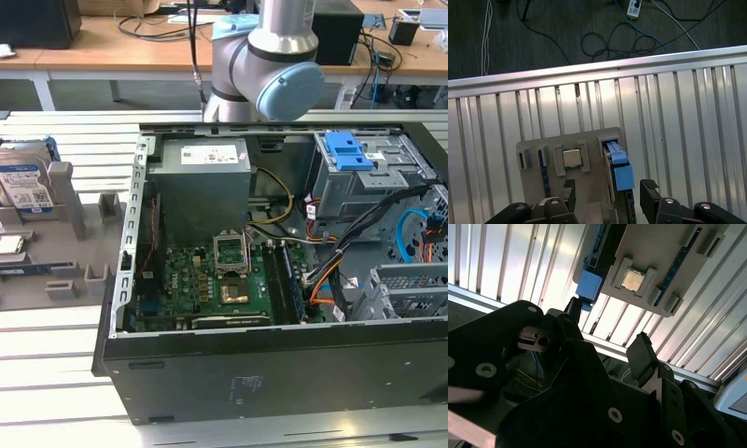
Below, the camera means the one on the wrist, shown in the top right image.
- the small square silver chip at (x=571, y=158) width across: 3.2 centimeters
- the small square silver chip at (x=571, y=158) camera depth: 34.8 centimeters
